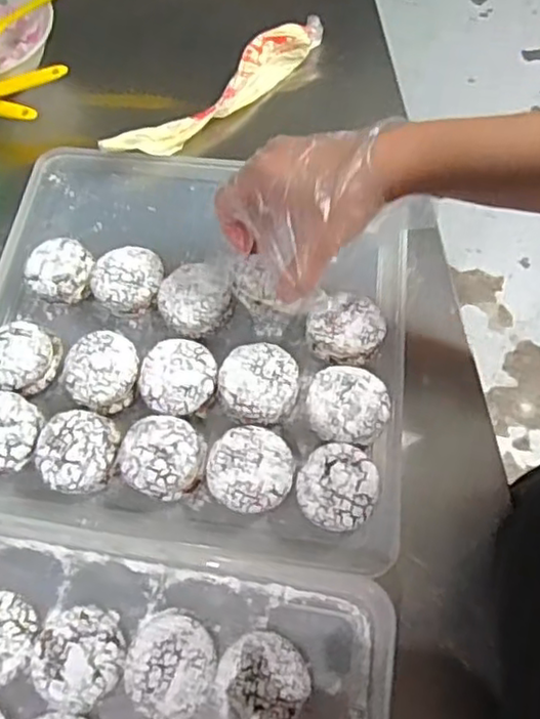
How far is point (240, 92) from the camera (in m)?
0.554
